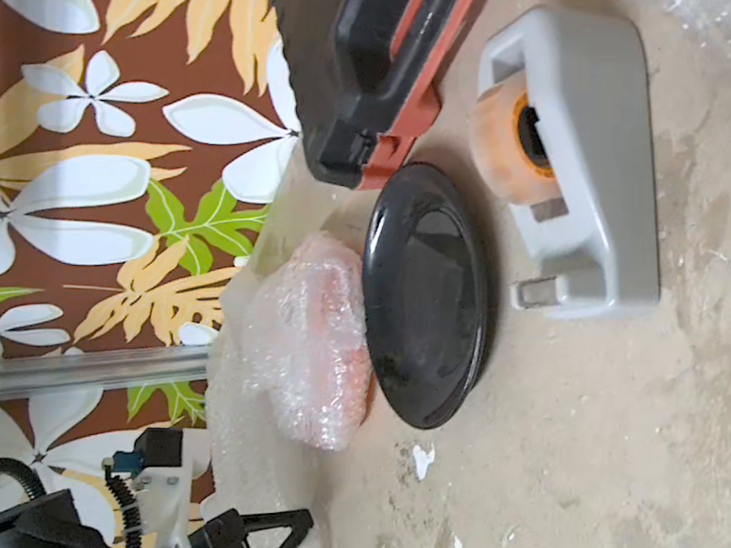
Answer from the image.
Am I right that the surface at (458,77) is closer to the camera than the surface at (606,231), or not? (yes/no)
no
Am I right that the surface at (506,230) is closer to the camera than the surface at (304,322), or not? (yes/no)
yes
Am I right that the surface at (660,57) is closer to the camera than the surface at (406,441), or not? (yes/no)
yes
Find the distance between the surface at (688,379) and the camera. [millimetres]
224 millimetres
Q: distance between the surface at (406,441) and the surface at (304,322)? [millimetres]
102 millimetres
